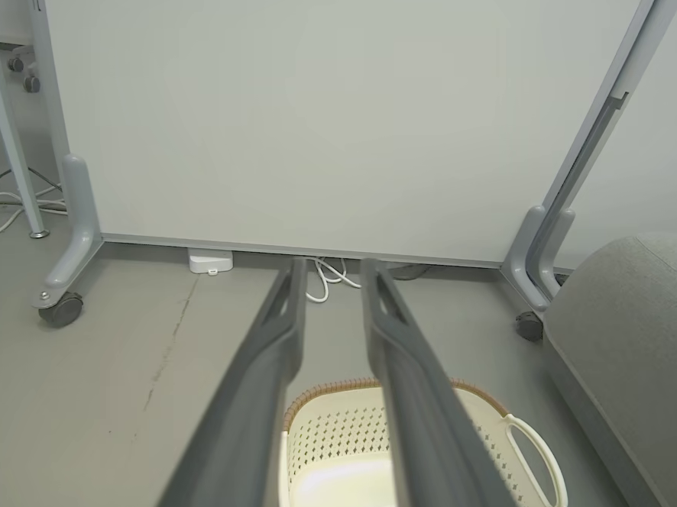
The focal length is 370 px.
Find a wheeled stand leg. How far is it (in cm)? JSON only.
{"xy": [57, 302], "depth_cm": 61.6}
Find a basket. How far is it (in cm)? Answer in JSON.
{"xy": [335, 459], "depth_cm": 50.7}
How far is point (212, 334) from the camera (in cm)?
68.1
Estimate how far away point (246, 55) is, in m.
0.60
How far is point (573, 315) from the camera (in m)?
0.60
